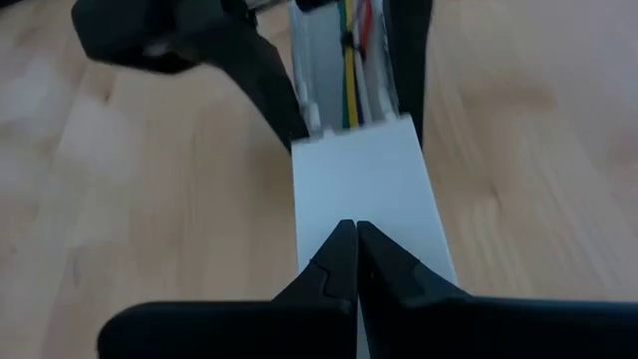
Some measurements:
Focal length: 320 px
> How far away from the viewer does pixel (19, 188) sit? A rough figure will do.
22cm
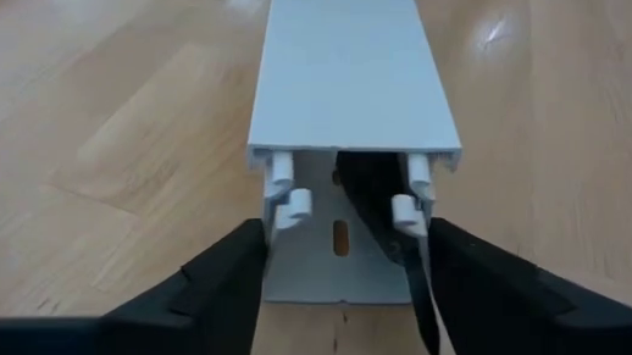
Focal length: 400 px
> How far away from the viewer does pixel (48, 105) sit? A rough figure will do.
17cm
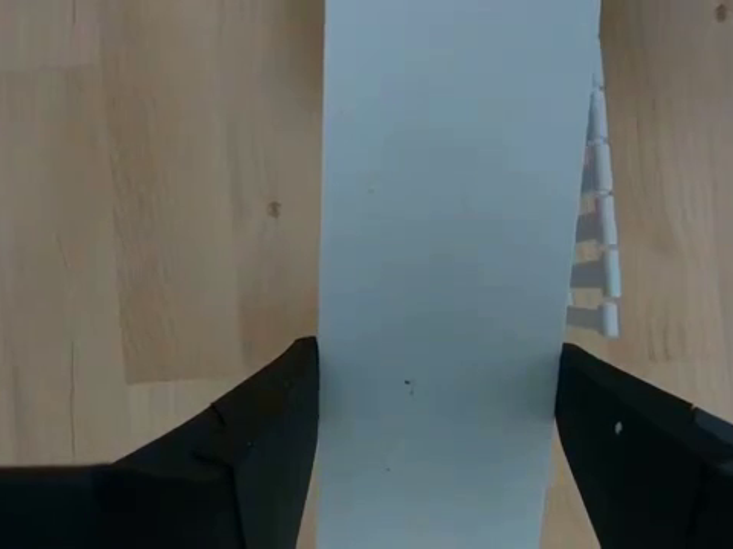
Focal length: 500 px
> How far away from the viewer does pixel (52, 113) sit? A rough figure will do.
18cm
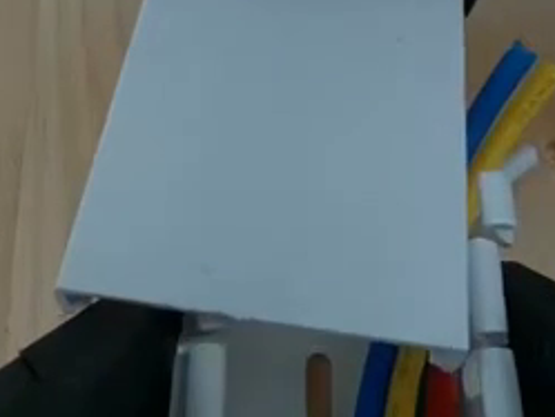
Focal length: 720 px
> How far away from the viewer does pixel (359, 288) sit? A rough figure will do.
8cm
